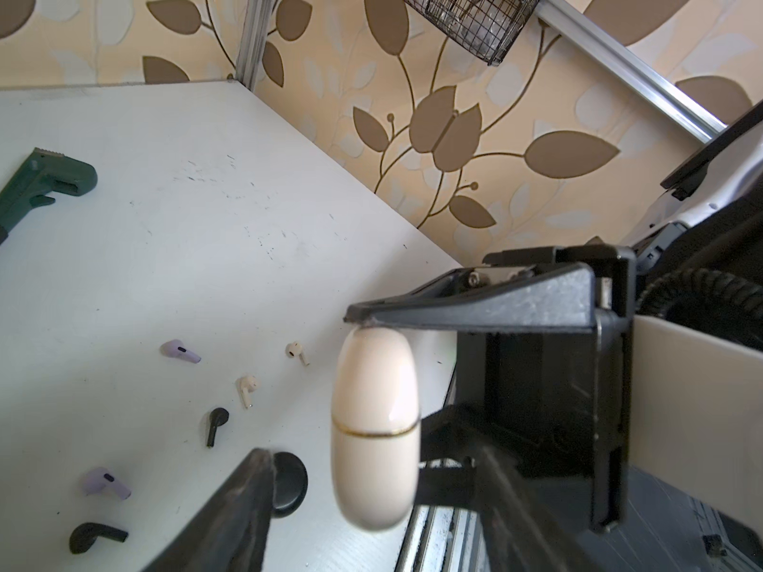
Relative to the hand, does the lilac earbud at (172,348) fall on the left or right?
left
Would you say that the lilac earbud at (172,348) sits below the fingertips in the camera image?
Nope.
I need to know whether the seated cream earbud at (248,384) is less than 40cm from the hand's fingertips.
Yep.
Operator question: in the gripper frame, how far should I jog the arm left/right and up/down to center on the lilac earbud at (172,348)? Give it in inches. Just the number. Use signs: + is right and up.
[-7.9, -4.3]
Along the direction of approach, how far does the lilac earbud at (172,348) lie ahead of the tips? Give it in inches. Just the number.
7.8
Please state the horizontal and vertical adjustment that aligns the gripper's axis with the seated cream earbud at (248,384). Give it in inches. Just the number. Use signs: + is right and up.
[-5.1, -5.8]
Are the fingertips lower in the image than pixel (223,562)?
Nope.
